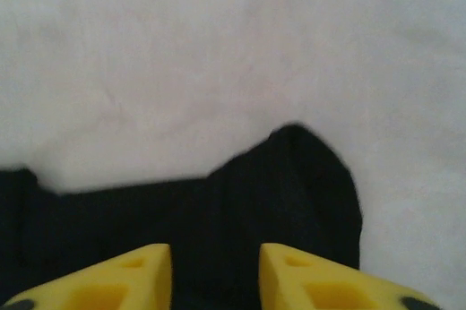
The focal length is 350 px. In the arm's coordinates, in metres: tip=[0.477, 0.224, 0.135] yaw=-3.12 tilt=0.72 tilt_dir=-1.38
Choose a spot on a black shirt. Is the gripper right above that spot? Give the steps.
Black shirt: pixel (266, 192)
Spot straight below the gripper: (241, 241)
Offset right in the image ≈ 0.015 m
Offset up in the image ≈ 0.025 m
Image right, in the arm's axes = (cos(yaw), sin(yaw)) = (cos(-3.12), sin(-3.12)) = (-1.000, -0.022)
Image up, in the arm's axes = (-sin(yaw), cos(yaw)) = (0.022, -1.000)
Move = offset right · image right + offset up · image up = 0.015 · (-1.000, -0.022) + 0.025 · (0.022, -1.000) = (-0.014, -0.025) m
New position = tip + move = (0.477, 0.224) + (-0.014, -0.025) = (0.463, 0.199) m
Length of the move = √((-0.014)² + (-0.025)²) = 0.029 m
Lined up (within 0.02 m)? 0.029 ≥ 0.02, so no
